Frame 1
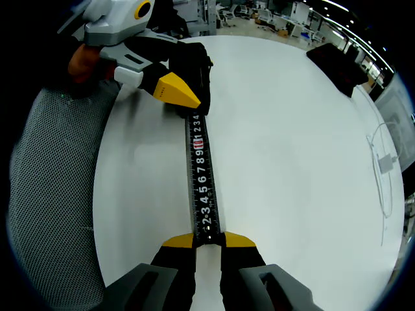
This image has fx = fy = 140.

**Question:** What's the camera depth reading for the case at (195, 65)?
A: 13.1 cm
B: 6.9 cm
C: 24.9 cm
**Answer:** A

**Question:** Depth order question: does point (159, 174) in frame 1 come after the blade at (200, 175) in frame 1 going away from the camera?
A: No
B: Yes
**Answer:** B

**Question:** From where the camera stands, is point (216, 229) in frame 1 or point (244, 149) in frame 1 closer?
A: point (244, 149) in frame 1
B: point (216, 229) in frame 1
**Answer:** B

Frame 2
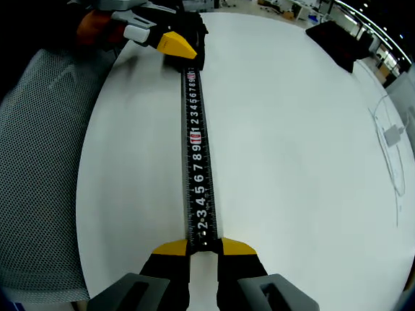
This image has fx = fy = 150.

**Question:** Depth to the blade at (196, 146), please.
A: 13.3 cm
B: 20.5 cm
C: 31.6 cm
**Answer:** A

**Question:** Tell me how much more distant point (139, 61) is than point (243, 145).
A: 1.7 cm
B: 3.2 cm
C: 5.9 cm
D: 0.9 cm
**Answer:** C

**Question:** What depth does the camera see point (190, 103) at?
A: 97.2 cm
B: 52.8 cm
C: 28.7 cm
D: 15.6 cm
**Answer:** D

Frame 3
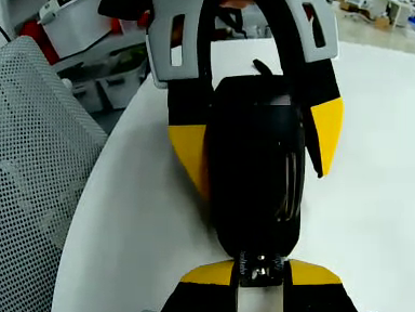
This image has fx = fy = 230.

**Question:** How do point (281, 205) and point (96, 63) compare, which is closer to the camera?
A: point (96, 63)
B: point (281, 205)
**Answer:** B

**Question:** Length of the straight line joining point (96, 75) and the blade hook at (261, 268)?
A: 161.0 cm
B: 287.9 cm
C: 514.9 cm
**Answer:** A

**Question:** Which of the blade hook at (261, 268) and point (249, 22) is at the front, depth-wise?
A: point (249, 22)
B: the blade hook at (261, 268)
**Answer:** B

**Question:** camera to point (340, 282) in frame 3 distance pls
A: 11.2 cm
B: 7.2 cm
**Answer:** B

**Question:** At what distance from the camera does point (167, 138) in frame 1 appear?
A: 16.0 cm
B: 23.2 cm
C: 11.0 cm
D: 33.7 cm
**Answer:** A

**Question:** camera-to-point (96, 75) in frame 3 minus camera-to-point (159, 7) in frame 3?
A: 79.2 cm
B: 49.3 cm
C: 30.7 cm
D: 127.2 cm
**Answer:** D

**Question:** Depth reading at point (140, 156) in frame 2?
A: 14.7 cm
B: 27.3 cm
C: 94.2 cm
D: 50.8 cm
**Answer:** A

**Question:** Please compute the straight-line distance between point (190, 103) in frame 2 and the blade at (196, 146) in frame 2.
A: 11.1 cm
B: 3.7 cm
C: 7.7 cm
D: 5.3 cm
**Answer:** D

